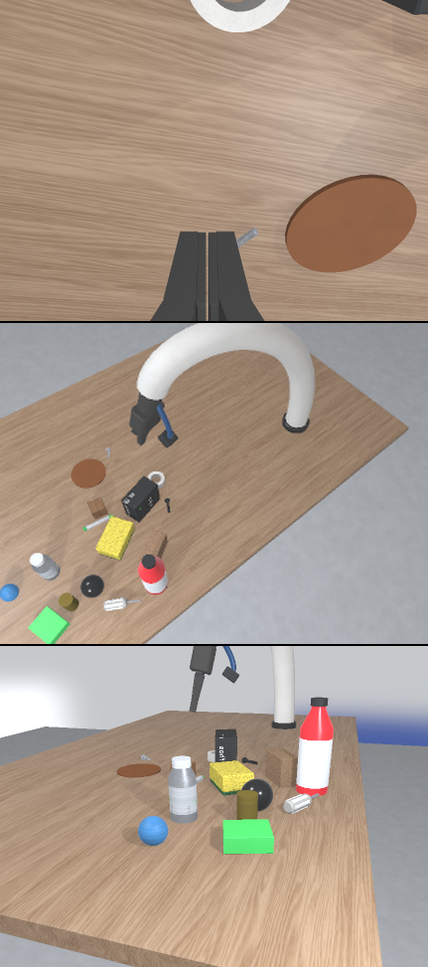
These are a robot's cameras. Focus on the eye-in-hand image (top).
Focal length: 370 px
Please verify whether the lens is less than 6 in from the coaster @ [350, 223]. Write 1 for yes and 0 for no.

0

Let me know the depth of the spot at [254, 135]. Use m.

0.231 m

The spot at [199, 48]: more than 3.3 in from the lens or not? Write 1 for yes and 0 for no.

1

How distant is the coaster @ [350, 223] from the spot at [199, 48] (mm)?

178 mm

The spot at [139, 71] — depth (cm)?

19.9 cm

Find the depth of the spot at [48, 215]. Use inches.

9.8 in

